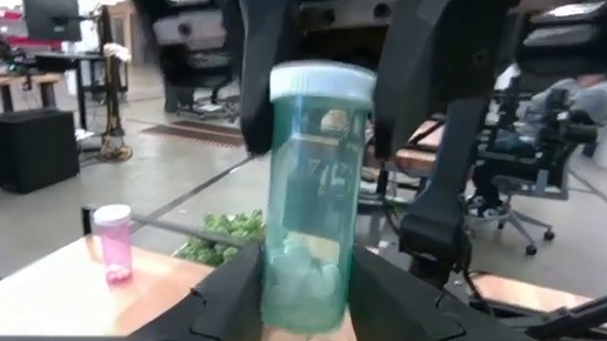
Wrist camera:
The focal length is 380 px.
Q1. 300 millimetres forward along the gripper axis — would that still leave it short of the pink bottle located at column 112, row 216? Return a boolean.
A1. false

Q2. Quick one: in the hand's frame, is the green medicine bottle located at column 321, row 89 up or down from the tool line, and how far, in millimeters? Reply in plain English.
A2. Move 48 millimetres up.

Q3. Please report the left/right offset of the pink bottle located at column 112, row 216 from the gripper. Answer in millimeters. Reply in plain English.
A3. Probably 143 millimetres to the left.

